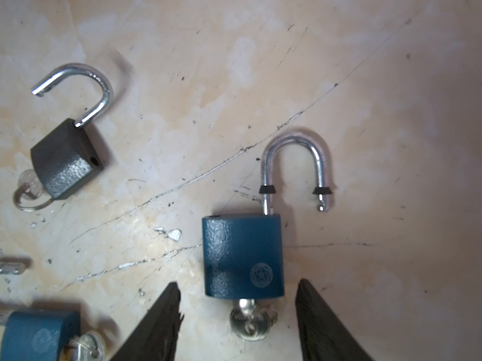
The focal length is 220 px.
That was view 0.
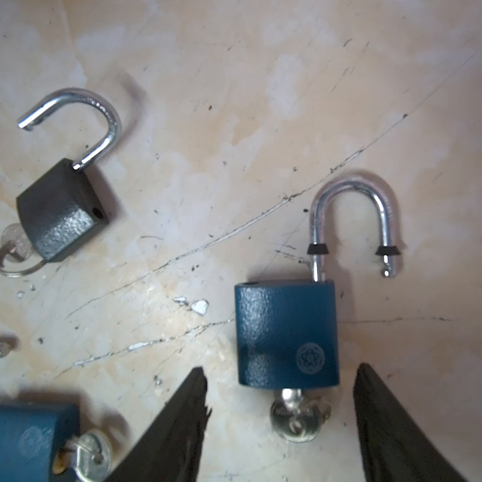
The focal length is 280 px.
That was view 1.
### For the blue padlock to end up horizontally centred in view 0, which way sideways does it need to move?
right

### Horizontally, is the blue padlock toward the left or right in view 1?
left

